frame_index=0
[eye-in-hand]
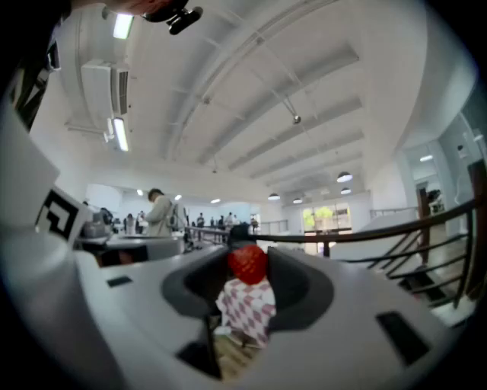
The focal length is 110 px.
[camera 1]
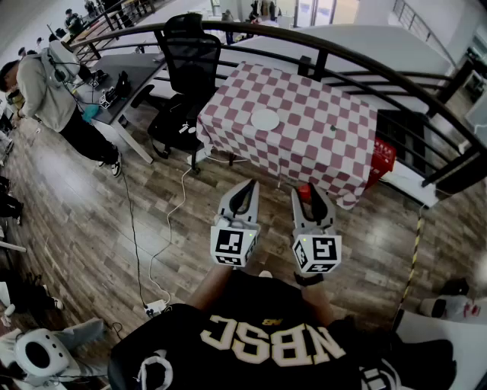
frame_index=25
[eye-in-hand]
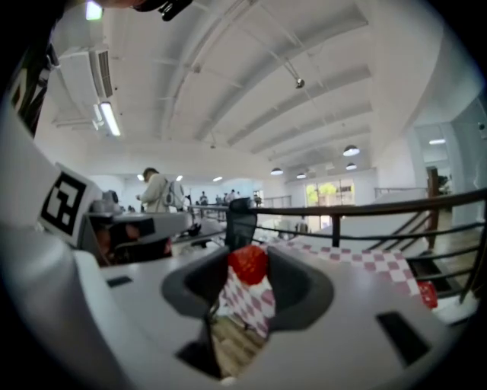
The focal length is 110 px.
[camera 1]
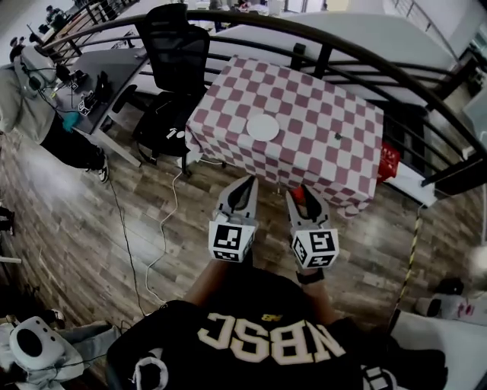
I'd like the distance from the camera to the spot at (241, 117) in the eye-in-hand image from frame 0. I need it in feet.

9

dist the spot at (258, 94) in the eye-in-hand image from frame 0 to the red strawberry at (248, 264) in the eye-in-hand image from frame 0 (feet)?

10

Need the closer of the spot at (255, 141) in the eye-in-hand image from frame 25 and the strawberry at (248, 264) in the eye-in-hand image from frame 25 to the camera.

strawberry at (248, 264) in the eye-in-hand image from frame 25

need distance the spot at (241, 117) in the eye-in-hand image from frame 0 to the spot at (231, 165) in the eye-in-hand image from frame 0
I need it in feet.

9

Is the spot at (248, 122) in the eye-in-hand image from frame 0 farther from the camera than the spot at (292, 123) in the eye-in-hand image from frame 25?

No

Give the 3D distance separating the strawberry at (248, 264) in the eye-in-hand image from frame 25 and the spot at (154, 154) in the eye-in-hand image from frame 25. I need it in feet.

16

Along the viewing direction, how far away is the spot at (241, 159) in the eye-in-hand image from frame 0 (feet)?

16

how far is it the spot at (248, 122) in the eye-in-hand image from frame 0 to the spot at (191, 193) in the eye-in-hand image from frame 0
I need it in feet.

11

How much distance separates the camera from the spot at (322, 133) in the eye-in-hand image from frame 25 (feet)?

13

